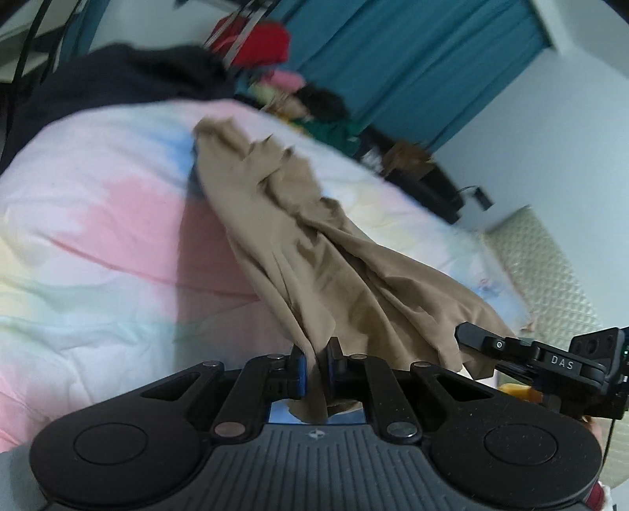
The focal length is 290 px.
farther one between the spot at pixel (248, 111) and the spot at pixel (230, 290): The spot at pixel (248, 111)
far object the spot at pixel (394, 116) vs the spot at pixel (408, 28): The spot at pixel (394, 116)
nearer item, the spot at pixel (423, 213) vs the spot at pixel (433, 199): The spot at pixel (423, 213)
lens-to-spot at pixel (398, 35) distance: 4.7ft
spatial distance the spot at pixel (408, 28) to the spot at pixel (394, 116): 2.4ft
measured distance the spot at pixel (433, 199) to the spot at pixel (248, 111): 4.4ft
